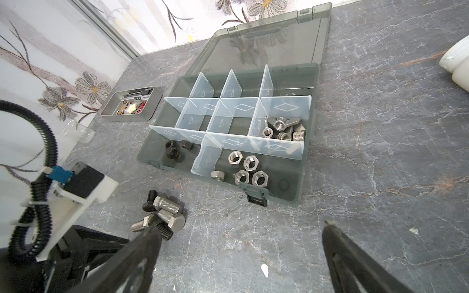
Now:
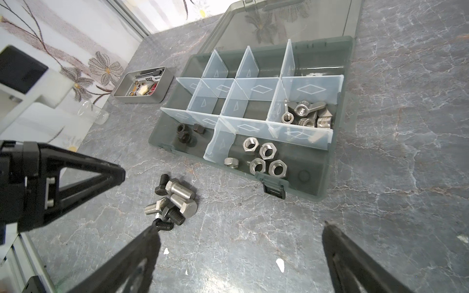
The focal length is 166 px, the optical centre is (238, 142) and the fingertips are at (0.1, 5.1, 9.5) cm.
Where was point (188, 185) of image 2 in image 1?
[176, 200]
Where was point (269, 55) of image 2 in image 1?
[250, 77]
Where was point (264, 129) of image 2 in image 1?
[247, 143]
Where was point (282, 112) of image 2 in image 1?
[262, 127]
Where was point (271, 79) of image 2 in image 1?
[252, 99]
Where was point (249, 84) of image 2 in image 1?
[233, 103]
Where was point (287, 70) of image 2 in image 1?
[266, 91]
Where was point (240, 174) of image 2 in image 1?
[226, 185]
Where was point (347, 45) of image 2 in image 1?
[314, 70]
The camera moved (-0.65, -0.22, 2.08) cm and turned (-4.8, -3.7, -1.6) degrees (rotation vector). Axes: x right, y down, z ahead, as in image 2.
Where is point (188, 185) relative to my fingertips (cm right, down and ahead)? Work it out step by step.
In image 1: (176, 200)
Lens distortion: small
Without the rotation = (176, 200) rotated by (4.8, 3.7, 1.6) degrees = (188, 182)
Parallax in y = 182 − 185 = -3 px, too small to triangulate
Depth by eye ≈ 29.3 cm
Right of the camera ≈ -8.8 cm
Down from the camera ≈ 7.2 cm
Offset = (right, down, depth) − fingertips = (-8.8, 7.2, 29.3) − (0.1, 5.1, 9.5) = (-8.9, 2.1, 19.8) cm
Would the fingertips close on that exact spot? no
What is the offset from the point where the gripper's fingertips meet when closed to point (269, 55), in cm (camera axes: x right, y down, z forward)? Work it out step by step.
In image 1: (250, 77)
Lens distortion: small
Without the rotation = (250, 77) rotated by (4.8, 3.7, 1.6) degrees = (264, 60)
Parallax in x = 264 − 269 = -5 px, too small to triangulate
Depth by eye ≈ 28.0 cm
Right of the camera ≈ 5.3 cm
Down from the camera ≈ -13.7 cm
Offset = (right, down, depth) − fingertips = (5.3, -13.7, 28.0) − (0.1, 5.1, 9.5) = (5.2, -18.8, 18.5) cm
Would the fingertips close on that exact spot? no
